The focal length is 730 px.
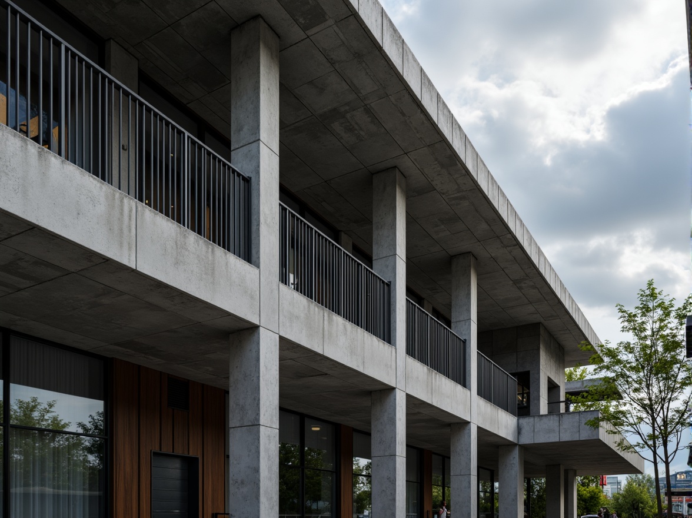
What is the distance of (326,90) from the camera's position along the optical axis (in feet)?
41.4

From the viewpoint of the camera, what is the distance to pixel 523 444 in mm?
23609

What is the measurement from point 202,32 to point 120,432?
6726mm

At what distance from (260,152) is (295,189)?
5.50 metres

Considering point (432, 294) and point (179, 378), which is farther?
point (432, 294)

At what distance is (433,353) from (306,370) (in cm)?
537

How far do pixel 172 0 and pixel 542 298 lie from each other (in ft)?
55.2

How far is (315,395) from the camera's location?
15664mm

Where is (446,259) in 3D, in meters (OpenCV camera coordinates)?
(2.80, 0.01, 20.42)

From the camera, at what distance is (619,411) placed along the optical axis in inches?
851

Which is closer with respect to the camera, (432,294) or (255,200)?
(255,200)

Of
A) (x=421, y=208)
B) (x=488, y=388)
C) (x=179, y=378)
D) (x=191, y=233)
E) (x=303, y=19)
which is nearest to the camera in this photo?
(x=191, y=233)

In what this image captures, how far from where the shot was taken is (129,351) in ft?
39.4

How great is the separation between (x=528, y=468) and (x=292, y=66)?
2481cm

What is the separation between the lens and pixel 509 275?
21547mm

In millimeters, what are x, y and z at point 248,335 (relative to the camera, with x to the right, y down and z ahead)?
(-1402, 1099, 10516)

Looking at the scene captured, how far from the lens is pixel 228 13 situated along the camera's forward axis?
10836 millimetres

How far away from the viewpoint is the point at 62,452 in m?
11.5

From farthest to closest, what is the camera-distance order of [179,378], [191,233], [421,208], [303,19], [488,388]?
[488,388]
[421,208]
[179,378]
[303,19]
[191,233]

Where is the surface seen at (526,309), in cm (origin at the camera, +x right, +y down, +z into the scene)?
(615, 173, 2498)

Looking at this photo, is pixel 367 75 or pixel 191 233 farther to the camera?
pixel 367 75

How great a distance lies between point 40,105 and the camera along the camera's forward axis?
7.95 meters

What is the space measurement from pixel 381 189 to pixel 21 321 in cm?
786
